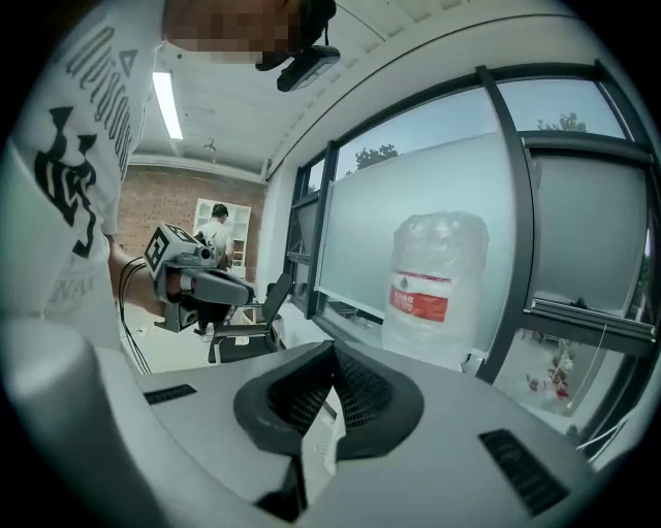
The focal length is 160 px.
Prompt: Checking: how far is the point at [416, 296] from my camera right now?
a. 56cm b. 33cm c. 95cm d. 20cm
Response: b.

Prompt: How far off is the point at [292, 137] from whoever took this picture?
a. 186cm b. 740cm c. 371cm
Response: a.

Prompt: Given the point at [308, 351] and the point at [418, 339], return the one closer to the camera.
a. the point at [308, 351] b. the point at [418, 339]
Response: a.

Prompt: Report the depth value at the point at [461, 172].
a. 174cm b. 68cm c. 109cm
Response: b.

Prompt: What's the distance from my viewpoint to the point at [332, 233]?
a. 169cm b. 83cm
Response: a.

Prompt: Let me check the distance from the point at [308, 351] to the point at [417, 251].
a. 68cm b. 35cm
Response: b.

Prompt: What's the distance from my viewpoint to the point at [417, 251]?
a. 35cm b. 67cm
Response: a.

